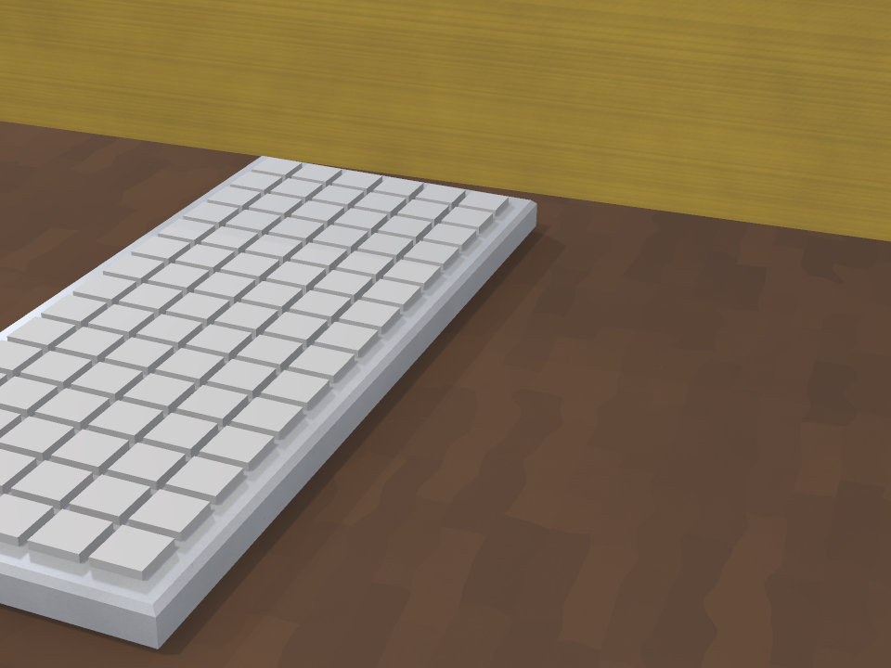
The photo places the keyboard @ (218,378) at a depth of 47.4 cm.
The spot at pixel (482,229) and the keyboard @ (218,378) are 15.7 cm apart.
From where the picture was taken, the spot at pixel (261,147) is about 97.9 cm away.
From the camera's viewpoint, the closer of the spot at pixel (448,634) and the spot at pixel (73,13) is the spot at pixel (448,634).
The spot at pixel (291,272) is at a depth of 54.6 cm.
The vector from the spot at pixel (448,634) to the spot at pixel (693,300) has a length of 22.5 cm.
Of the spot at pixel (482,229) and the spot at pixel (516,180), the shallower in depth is the spot at pixel (482,229).
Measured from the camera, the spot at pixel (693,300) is 57.2 cm away.
